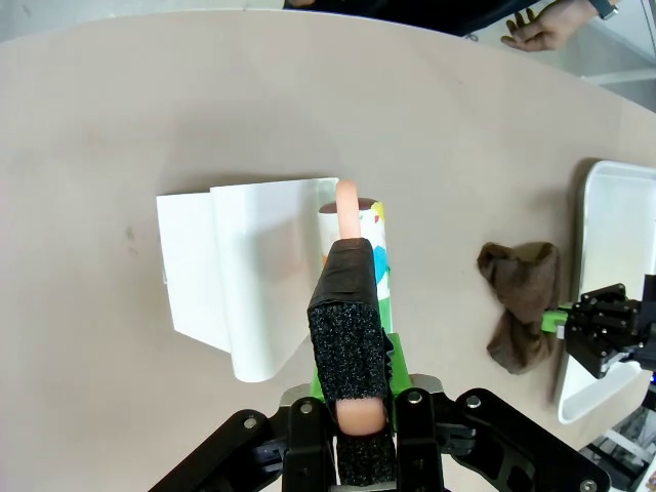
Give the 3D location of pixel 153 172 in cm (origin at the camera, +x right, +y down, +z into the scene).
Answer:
(-13.1, -6.7, 24.0)

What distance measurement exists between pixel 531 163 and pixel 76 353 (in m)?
0.467

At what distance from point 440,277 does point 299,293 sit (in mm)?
163

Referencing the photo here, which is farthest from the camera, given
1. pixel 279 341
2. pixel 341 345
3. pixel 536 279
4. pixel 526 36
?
pixel 526 36

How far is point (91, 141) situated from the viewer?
0.718 feet

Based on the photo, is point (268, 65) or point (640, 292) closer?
point (268, 65)

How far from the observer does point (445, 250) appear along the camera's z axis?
33.0 cm

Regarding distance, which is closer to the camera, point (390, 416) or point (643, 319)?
point (390, 416)

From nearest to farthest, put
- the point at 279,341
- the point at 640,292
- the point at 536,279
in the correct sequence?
the point at 279,341 → the point at 536,279 → the point at 640,292

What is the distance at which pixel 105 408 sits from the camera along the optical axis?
26.0 cm

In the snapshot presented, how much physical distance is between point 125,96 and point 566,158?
447 millimetres

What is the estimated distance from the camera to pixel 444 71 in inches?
11.56

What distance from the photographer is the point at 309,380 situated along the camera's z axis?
1.028ft

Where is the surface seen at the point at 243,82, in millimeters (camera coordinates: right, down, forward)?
(-68, -136, 246)

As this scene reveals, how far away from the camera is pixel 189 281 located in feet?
0.763

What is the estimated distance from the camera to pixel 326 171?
0.281 metres

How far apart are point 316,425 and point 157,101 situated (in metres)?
0.243

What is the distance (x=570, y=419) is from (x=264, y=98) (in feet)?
1.835

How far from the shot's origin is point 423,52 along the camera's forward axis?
284 millimetres

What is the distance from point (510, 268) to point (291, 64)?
0.276 m

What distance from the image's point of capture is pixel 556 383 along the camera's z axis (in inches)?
17.39

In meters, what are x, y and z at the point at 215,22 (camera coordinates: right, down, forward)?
(-0.090, -0.184, 0.227)
